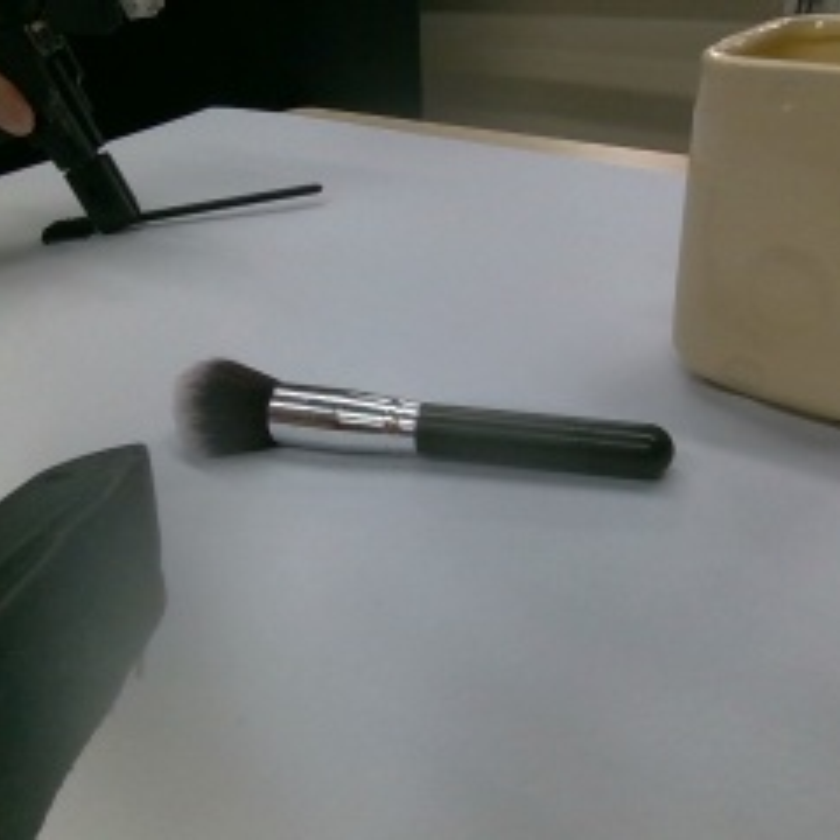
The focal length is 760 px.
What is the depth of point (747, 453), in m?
0.24
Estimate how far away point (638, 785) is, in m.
0.16
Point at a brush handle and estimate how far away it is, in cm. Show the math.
Location: (544, 442)
Endpoints: (417, 429), (671, 454)
Apparent size = √((671 − 417)² + (454 − 429)²) = 255 px
Actual size ≈ 7.8 cm
Distance = focal length × actual size / apparent size = 760 × 7.8 / 255 = 23.2 cm
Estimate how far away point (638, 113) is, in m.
1.54
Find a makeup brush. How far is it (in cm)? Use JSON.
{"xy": [418, 425], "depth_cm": 24.2}
